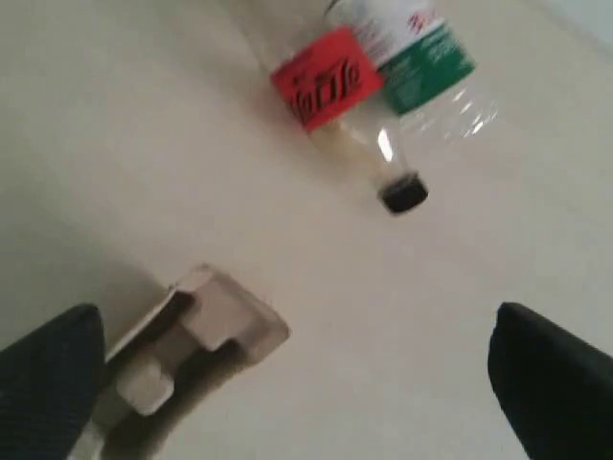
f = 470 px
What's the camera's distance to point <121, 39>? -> Maybe 31 cm.
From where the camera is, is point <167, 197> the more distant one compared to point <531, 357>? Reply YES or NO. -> YES
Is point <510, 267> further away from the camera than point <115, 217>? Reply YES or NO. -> YES
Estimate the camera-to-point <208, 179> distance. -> It's roughly 32 cm from the lens.
